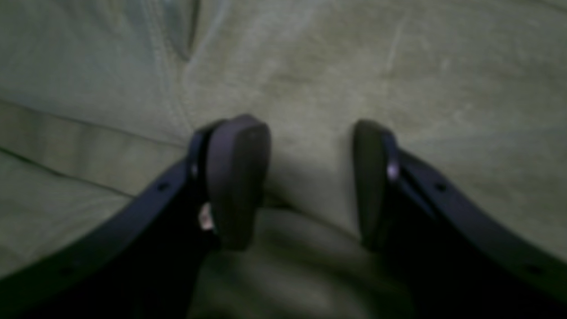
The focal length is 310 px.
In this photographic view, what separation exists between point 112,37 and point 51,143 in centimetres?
5.7

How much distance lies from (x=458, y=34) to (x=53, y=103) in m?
0.178

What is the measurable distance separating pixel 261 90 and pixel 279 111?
11 millimetres

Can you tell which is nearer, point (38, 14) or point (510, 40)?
point (510, 40)

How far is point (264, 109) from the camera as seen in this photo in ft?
0.418

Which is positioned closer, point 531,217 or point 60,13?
point 531,217

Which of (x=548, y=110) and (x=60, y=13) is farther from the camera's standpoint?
(x=60, y=13)

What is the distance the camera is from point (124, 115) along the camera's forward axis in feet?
0.457

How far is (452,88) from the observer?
116mm

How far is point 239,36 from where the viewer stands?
130mm

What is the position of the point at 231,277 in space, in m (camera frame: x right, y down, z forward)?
(-0.020, 0.046, 0.122)

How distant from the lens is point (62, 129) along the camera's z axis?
5.85 inches

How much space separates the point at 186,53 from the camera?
5.33 inches

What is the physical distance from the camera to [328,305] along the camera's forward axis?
0.118 meters

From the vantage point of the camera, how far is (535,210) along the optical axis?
110 millimetres

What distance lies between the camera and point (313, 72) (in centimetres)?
12.4

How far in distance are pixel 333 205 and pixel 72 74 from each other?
0.132 m

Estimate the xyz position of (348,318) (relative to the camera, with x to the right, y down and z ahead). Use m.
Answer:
(0.025, 0.060, 0.116)

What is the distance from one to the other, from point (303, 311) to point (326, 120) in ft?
0.245

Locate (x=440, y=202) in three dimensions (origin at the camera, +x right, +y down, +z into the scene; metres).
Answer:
(0.036, 0.010, 0.069)

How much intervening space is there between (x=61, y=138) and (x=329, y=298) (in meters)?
0.139
